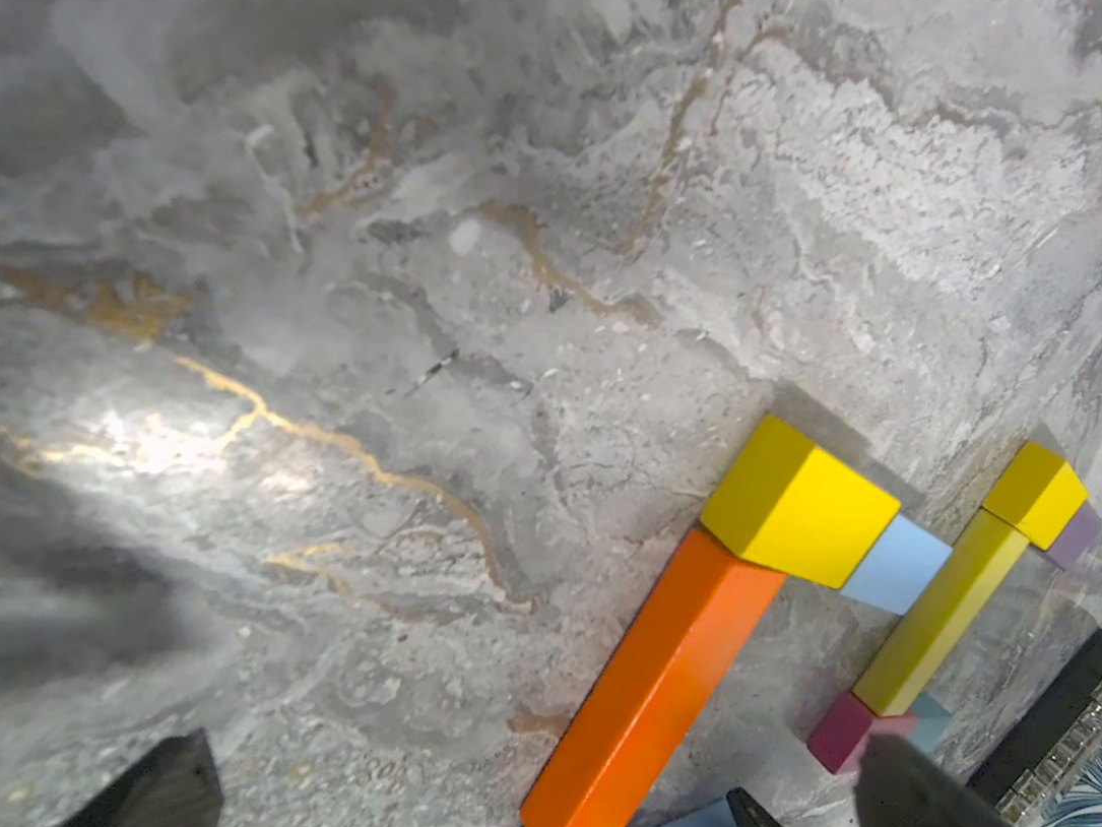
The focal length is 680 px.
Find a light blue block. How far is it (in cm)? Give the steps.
Location: (906, 558)
Endpoints: (871, 605), (925, 530)
Apparent size = √((925 - 871)² + (605 - 530)²) = 92 px
Physical size ≈ 2.7 cm
Distance = focal length × physical size / apparent size = 680 × 2.7 / 92 = 20.0 cm
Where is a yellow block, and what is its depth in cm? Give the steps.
Location: (797, 515)
Endpoints: (762, 565), (835, 459)
Apparent size = √((835 - 762)² + (565 - 459)²) = 129 px
Physical size ≈ 2.9 cm
Distance = focal length × physical size / apparent size = 680 × 2.9 / 129 = 15.3 cm
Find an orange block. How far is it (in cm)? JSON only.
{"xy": [709, 599], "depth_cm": 16.0}
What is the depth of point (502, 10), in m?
0.088
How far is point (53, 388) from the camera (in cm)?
8.1
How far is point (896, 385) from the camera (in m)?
0.190
